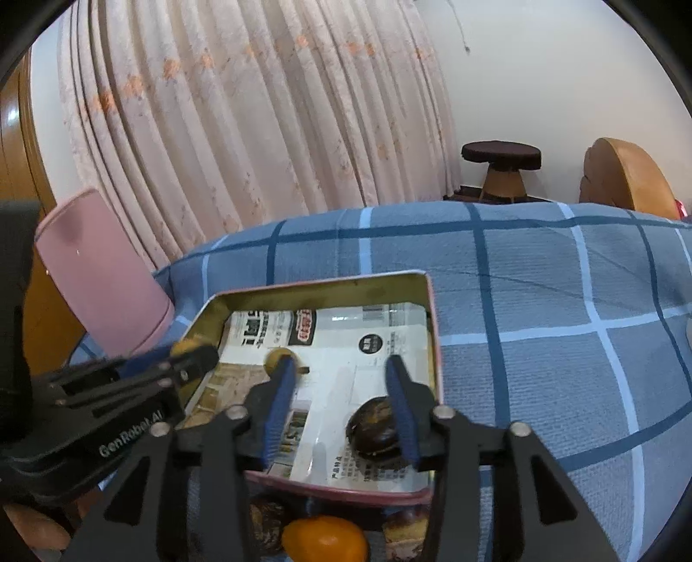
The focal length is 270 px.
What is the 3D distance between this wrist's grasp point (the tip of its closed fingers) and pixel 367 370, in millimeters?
62

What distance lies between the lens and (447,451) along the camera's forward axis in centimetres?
5.9

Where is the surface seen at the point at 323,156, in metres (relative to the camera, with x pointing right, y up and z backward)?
(-0.073, 0.676, -1.162)

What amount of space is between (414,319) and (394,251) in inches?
2.53

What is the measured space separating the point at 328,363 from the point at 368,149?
1.410 meters

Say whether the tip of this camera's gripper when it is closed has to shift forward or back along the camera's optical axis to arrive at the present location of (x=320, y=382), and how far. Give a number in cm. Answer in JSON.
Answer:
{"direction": "forward", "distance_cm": 5.9}

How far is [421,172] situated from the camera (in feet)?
5.713

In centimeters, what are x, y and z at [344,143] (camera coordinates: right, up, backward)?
(2.8, 74.3, -114.4)

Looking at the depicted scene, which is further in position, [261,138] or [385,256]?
[261,138]

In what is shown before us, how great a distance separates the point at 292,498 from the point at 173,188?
3.194 feet

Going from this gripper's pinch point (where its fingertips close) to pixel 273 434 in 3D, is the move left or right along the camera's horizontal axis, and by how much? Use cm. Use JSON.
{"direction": "left", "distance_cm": 2.2}

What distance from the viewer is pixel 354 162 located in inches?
49.00

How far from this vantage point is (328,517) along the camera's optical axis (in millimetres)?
92

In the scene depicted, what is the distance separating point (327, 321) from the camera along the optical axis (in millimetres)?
228

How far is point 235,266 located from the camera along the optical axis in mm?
293

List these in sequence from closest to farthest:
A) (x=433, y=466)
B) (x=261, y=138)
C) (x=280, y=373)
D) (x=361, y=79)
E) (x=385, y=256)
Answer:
(x=433, y=466) < (x=280, y=373) < (x=385, y=256) < (x=261, y=138) < (x=361, y=79)

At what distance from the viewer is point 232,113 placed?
82.9 centimetres

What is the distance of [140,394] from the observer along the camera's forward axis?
0.255ft

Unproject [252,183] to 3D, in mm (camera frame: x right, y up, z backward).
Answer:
(-352, 463, -983)

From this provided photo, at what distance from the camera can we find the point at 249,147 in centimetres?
93.9

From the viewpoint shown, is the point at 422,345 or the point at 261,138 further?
the point at 261,138

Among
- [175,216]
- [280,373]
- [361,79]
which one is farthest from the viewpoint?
[361,79]

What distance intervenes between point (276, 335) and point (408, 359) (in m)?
0.119

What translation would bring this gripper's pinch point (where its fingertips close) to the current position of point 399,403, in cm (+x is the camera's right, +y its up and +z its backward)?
(2.1, -0.2, 4.1)

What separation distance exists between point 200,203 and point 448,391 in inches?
39.90

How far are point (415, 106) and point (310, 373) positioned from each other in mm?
2002

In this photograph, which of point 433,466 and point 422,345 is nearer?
point 433,466
